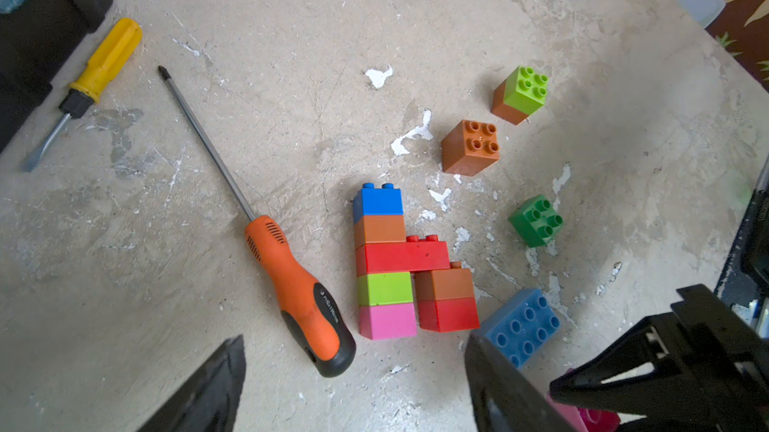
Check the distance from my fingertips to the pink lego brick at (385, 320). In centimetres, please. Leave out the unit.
11.1
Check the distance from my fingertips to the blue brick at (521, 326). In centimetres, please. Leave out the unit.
18.9
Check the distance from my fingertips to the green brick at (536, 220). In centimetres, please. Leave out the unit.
23.3
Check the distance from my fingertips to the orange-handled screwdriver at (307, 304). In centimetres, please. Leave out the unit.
10.3
